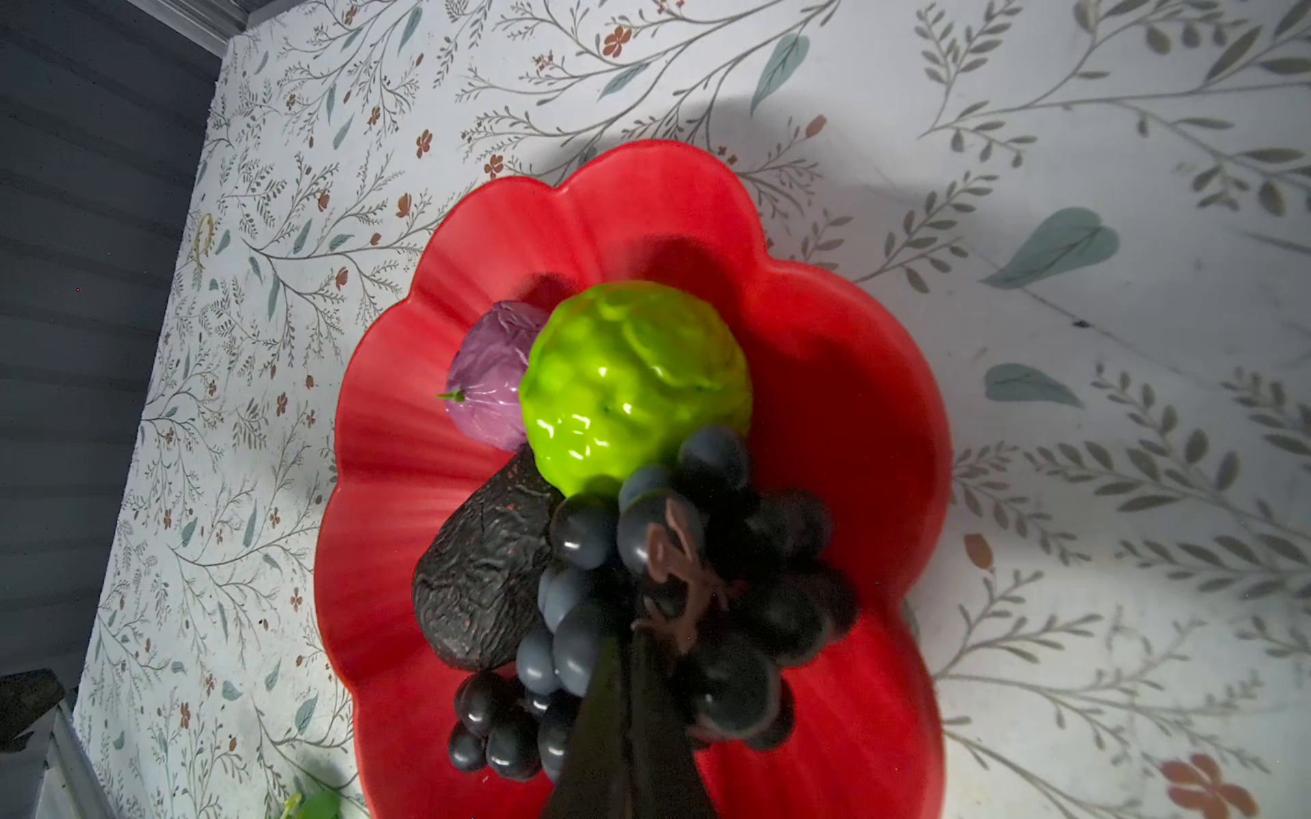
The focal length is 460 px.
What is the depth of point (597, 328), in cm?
12.7
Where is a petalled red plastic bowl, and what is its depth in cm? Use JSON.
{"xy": [653, 214], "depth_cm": 16.2}
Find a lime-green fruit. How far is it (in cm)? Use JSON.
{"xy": [639, 373], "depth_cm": 12.2}
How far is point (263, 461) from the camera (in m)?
0.35
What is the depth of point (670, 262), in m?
0.17
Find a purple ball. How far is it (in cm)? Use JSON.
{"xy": [489, 365], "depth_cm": 16.8}
